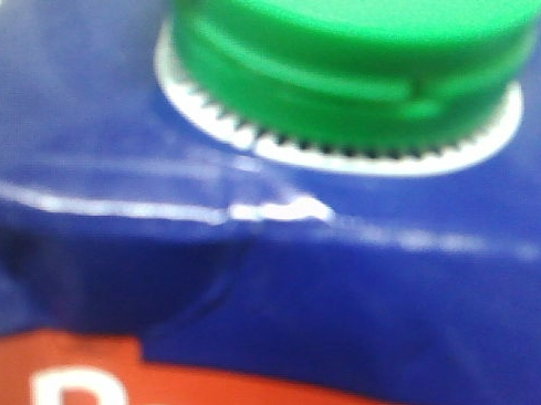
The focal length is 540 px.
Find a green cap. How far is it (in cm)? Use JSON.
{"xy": [347, 45], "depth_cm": 3.3}
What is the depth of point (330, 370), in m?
0.034
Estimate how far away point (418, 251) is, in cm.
3.2
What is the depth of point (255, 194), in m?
0.033
